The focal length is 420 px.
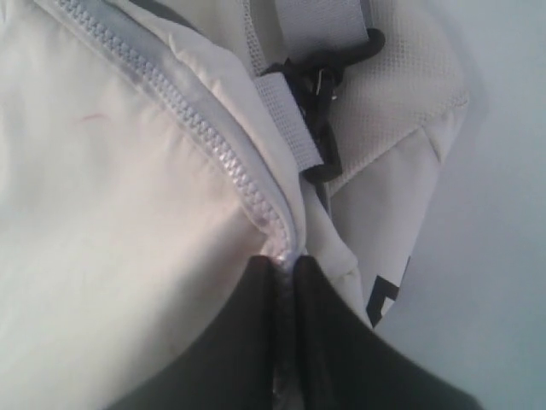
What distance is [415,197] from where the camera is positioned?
0.174 m

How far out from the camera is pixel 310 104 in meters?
0.164

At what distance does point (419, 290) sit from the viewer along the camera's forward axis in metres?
0.177

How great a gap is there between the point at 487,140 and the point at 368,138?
0.150ft

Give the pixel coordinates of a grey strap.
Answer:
[285,112]

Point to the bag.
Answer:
(112, 214)

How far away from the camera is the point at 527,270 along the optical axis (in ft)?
0.519

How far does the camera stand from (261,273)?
103mm

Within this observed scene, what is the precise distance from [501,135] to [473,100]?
18 millimetres

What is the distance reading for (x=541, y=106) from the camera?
0.522ft

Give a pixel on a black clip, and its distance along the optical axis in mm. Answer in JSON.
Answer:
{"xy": [320, 103], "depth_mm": 166}

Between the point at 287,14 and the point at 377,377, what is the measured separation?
0.145 m

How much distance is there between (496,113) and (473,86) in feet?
0.047

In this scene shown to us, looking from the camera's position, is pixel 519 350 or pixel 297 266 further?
pixel 519 350

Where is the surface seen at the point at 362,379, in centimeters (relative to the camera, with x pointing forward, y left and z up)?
(6.2, -1.3, -2.8)

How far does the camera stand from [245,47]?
0.588 ft

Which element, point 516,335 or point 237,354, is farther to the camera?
point 516,335

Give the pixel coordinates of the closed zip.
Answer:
(212, 155)

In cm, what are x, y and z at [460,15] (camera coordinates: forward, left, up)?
(17.6, -7.8, 7.1)

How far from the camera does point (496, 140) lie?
166 millimetres
